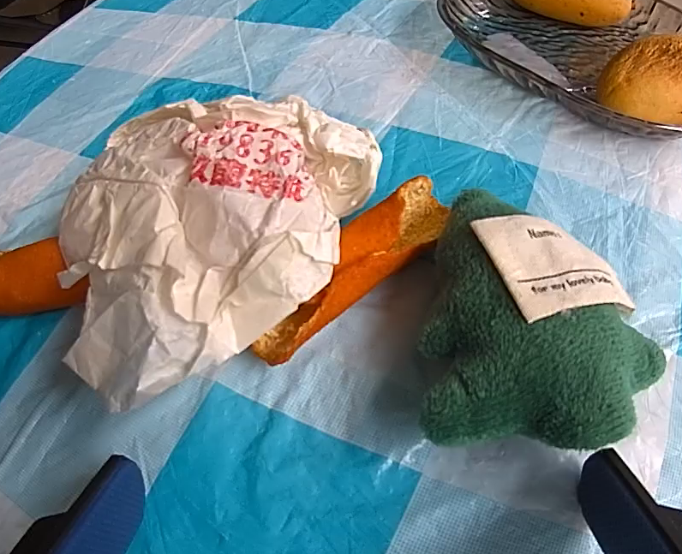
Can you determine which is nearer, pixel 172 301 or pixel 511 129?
pixel 172 301

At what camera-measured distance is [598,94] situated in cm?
17.4

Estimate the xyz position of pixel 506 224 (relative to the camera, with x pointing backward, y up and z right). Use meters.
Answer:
(-0.117, 0.012, 0.038)

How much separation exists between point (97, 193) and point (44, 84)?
150mm

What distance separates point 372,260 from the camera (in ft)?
0.418

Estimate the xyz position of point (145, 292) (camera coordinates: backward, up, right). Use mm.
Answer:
(-103, -3, -40)

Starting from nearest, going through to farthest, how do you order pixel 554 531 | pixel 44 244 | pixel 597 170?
1. pixel 554 531
2. pixel 44 244
3. pixel 597 170

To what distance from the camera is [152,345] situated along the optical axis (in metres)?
0.097

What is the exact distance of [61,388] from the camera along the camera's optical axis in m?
0.123

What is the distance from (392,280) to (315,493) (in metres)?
0.059

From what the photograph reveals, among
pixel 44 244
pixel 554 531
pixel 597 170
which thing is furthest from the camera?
pixel 597 170

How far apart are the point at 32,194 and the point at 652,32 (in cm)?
29.5

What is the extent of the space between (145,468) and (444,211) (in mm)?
100

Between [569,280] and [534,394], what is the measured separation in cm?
2.8

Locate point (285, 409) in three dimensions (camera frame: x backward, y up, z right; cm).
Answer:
(-11.8, -3.0, -1.3)

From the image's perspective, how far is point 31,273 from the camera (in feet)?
0.412

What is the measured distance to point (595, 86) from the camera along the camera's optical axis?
17.8 centimetres

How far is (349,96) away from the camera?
0.193 meters

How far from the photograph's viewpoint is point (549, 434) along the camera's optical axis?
93 mm

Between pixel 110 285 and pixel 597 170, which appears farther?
pixel 597 170

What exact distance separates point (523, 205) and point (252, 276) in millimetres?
89

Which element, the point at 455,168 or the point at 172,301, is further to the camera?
the point at 455,168

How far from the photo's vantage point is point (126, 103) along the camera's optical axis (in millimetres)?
202
